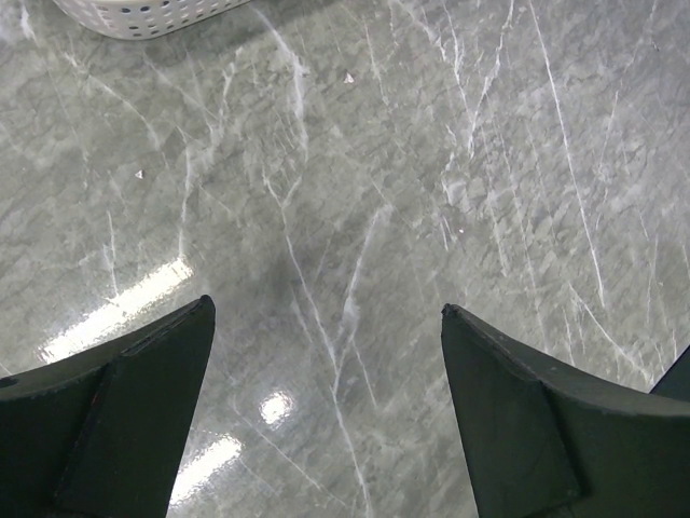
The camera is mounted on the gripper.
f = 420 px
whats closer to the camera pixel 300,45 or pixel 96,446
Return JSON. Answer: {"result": "pixel 96,446"}
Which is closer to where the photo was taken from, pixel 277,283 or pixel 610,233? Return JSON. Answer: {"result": "pixel 277,283"}
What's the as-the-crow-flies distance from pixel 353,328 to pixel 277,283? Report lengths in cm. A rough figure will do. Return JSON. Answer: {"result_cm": 7}
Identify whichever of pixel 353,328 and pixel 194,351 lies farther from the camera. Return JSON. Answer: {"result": "pixel 353,328"}
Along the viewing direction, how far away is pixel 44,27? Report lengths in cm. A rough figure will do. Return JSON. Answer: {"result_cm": 28}
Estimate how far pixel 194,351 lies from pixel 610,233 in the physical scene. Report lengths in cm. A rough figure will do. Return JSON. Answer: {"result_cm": 43}
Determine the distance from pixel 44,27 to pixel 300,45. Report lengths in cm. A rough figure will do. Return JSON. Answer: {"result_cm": 17}
